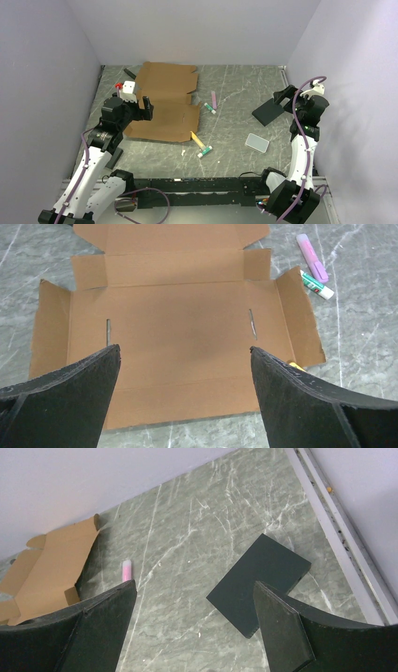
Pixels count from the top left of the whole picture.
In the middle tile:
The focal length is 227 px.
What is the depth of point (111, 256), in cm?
39.5
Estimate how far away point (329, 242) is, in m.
0.50
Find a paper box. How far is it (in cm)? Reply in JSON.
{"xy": [176, 317], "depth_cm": 40.6}
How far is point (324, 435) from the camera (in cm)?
6.5
